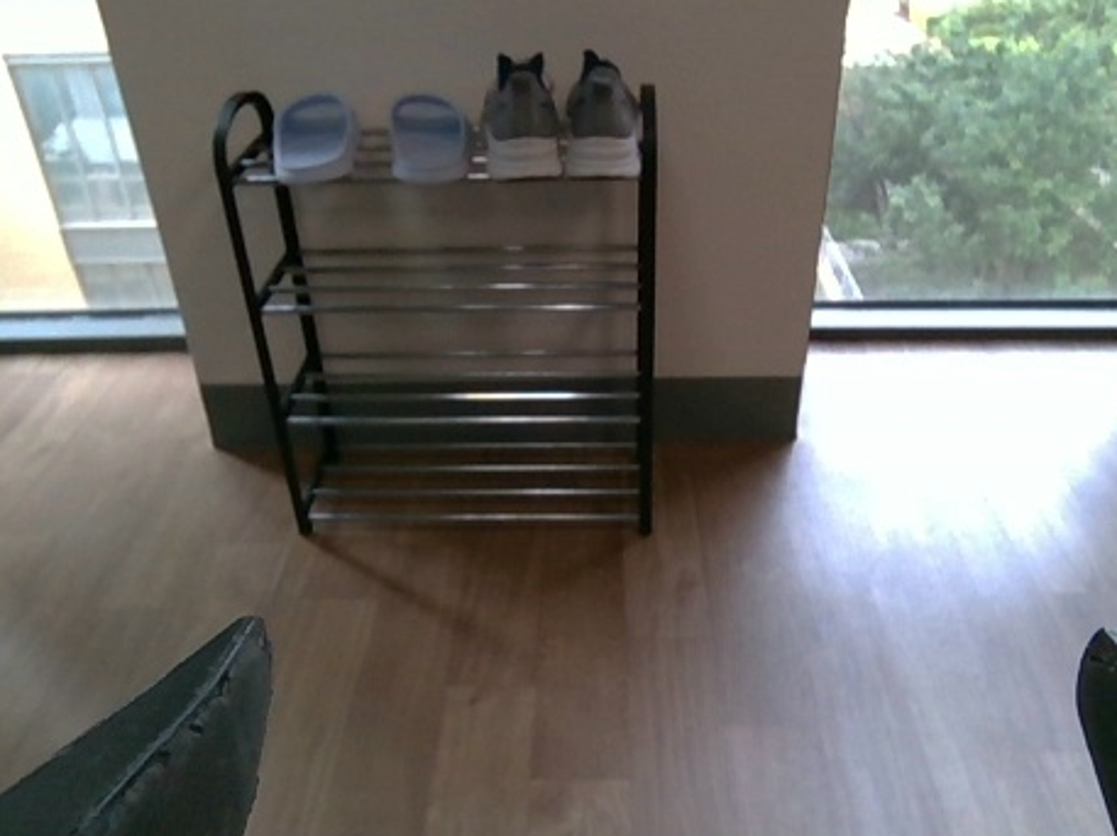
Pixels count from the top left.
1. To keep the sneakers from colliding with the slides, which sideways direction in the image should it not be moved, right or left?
left
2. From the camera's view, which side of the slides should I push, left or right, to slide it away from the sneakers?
right
